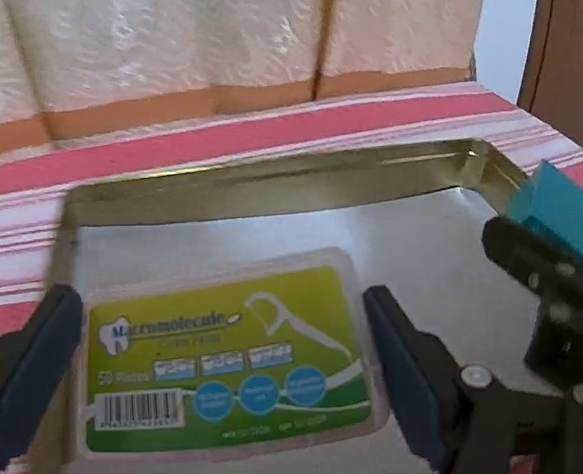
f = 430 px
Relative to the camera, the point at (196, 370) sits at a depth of four inches.
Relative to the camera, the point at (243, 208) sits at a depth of ten inches.
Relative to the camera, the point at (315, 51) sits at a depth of fifteen inches.
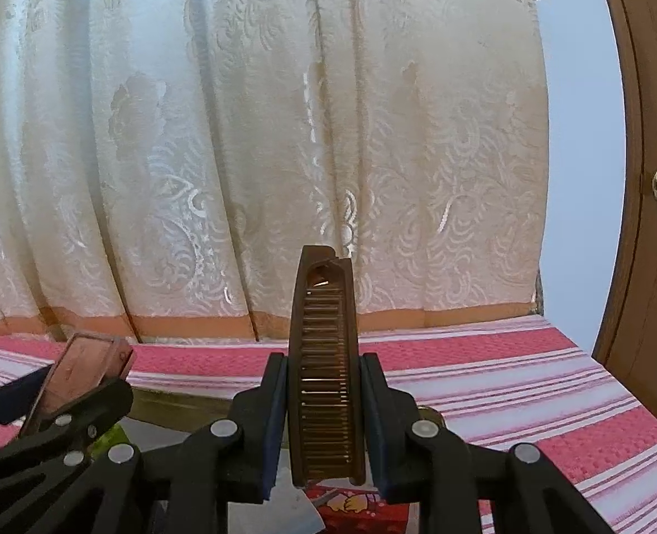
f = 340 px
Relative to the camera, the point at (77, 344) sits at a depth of six inches.
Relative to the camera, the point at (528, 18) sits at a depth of ten inches.
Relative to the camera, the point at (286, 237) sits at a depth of fourteen inches.
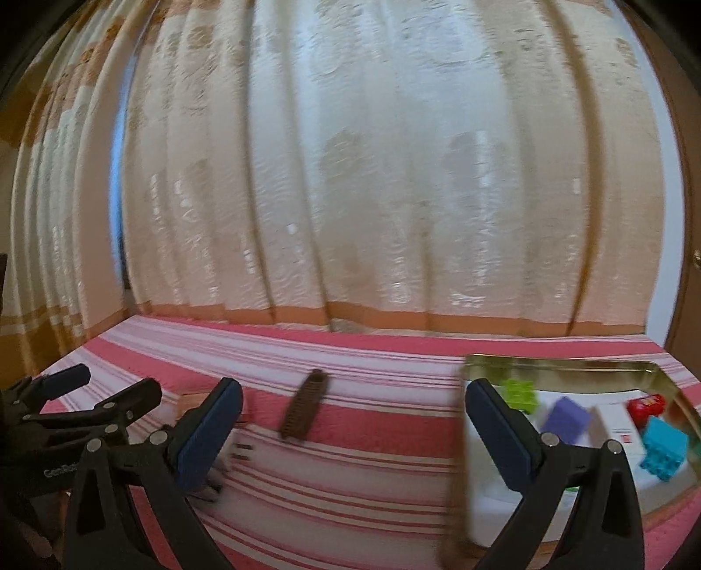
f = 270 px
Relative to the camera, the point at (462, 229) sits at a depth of fourteen inches.
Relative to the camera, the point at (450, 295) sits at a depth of fifteen inches.
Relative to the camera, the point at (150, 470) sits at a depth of two inches.
